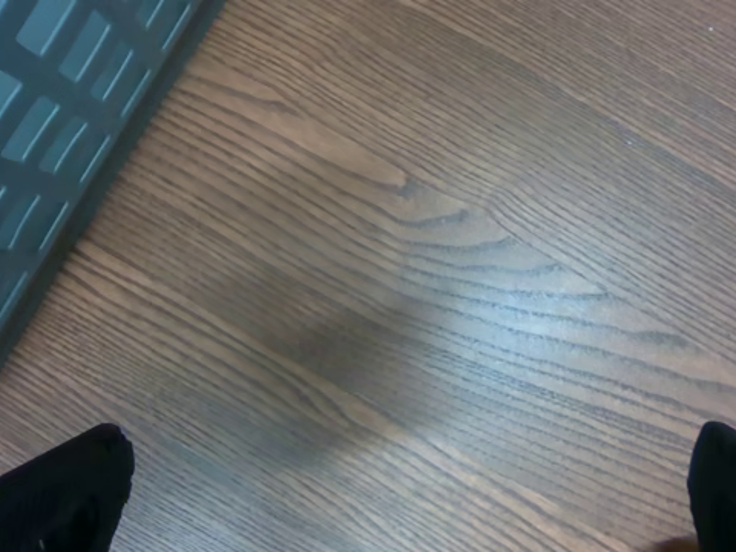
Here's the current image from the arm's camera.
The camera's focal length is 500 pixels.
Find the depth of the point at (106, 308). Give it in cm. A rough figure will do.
Approx. 29 cm.

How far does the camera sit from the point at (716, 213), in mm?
Approx. 283 mm.

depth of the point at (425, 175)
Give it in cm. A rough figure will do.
Approx. 29 cm.

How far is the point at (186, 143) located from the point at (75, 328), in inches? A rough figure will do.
Approx. 5 in.

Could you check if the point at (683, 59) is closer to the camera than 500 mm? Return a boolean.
True

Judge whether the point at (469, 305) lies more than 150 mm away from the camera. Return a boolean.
True

